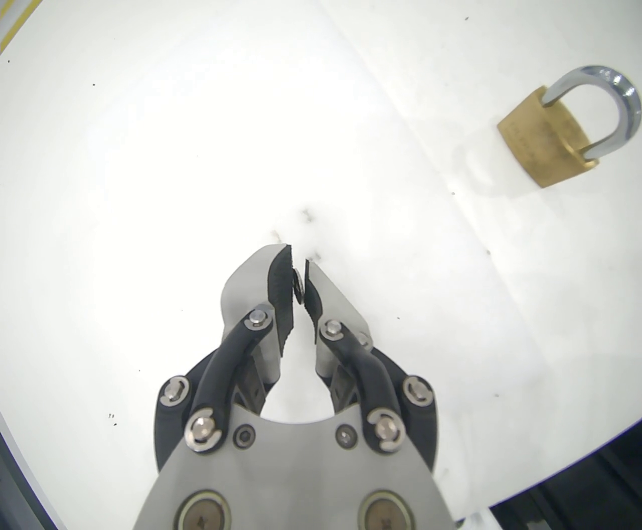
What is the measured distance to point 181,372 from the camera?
17.3 centimetres

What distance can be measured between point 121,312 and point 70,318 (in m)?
0.06

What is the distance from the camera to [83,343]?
18.8 centimetres

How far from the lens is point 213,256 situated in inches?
6.47

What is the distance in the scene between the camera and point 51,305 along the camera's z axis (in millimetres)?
192

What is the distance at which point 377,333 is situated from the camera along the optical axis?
14.8 centimetres

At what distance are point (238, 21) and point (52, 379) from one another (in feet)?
1.07

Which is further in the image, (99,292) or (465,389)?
(99,292)

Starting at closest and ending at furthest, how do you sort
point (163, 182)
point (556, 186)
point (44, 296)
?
point (556, 186)
point (163, 182)
point (44, 296)

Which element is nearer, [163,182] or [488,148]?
[488,148]

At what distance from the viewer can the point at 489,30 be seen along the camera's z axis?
5.08 inches

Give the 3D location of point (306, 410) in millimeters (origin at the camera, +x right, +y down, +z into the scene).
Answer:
(2, 95, 157)

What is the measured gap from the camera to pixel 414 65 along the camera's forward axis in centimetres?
13.7

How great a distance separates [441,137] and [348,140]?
5.4 cm

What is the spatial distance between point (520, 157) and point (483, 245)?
5.3 centimetres

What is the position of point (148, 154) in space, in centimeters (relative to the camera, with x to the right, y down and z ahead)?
(-11.2, -8.2, 16.8)

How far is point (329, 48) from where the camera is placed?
0.474ft

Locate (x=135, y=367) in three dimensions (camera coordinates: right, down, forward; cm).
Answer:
(-13.1, 7.7, 18.0)

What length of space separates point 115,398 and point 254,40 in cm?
28.5

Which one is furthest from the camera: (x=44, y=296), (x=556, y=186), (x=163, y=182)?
(x=44, y=296)

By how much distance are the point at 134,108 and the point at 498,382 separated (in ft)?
1.02

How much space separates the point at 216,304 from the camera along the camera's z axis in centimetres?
16.6

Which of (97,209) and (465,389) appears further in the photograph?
(97,209)
